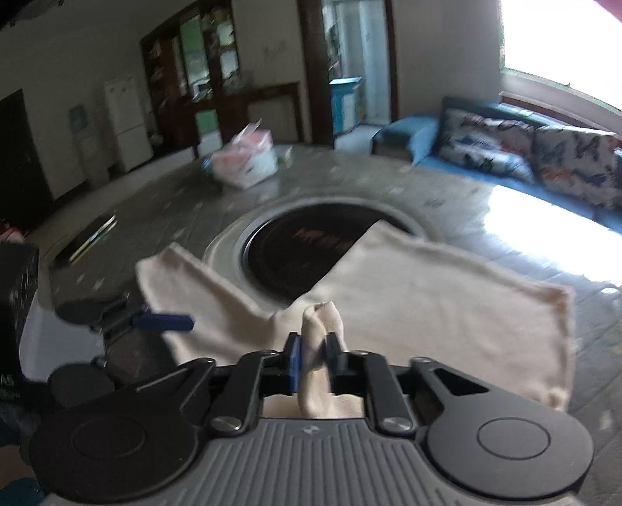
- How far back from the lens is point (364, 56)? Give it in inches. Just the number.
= 130
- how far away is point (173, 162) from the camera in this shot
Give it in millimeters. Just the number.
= 3233
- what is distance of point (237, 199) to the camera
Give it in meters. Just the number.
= 0.51
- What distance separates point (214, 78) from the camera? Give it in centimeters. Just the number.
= 270
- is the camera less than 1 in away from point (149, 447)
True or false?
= False
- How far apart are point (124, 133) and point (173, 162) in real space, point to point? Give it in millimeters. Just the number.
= 985
